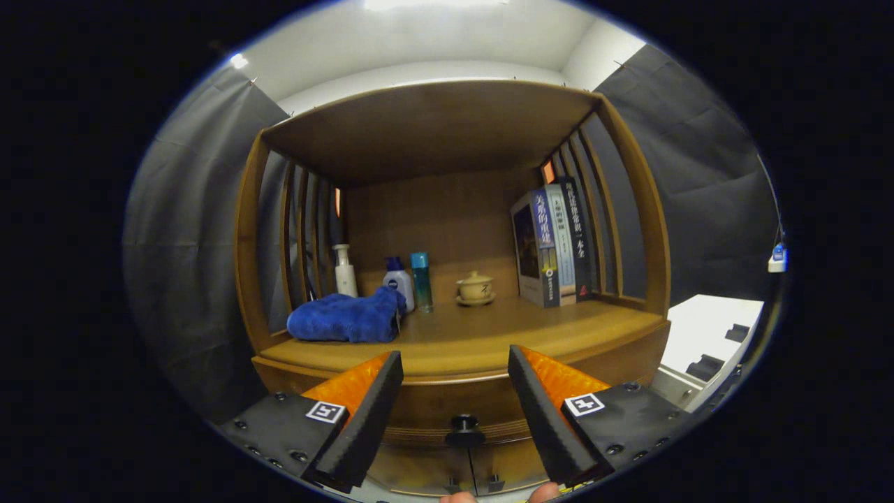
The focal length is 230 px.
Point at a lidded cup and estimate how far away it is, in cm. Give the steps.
Location: (475, 287)
Edge pixels: (457, 288), (492, 288)
Size in pixels = 492 - 457 = 35 px
Actual size: about 7.9 cm
Distance from the camera = focal length * actual size / size in pixels = 230 * 7.9 / 35 = 51.9 cm
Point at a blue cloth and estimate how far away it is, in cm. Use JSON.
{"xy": [346, 318], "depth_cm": 27.6}
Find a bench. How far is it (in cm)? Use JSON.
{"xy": [489, 335], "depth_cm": 28.1}
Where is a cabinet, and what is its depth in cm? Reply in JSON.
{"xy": [454, 230], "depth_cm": 57.2}
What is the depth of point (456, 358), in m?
0.221
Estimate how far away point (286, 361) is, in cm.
17.9
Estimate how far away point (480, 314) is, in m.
0.403
